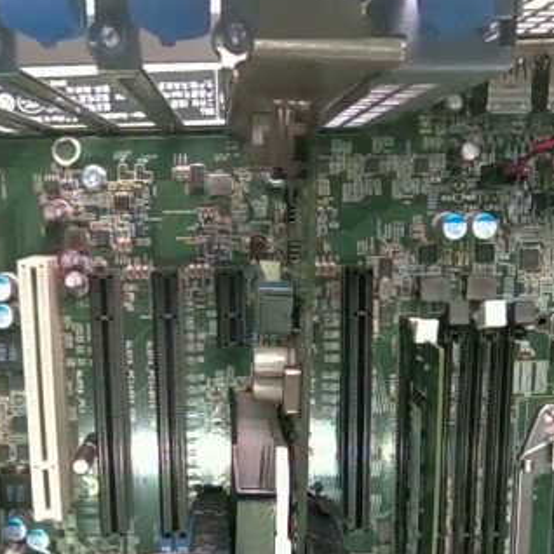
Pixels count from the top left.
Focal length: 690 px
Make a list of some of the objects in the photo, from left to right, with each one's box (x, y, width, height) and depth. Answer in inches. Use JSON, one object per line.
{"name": "white PCI slot", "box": [17, 256, 54, 265], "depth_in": 8.7}
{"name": "silver capacitor", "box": [63, 272, 26, 26], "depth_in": 8.5}
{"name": "black expansion slot", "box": [89, 272, 42, 261], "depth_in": 8.6}
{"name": "black expansion slot", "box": [150, 270, 40, 265], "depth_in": 8.5}
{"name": "black expansion slot", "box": [214, 268, 35, 80], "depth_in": 8.6}
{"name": "black expansion slot", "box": [338, 267, 37, 263], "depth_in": 8.7}

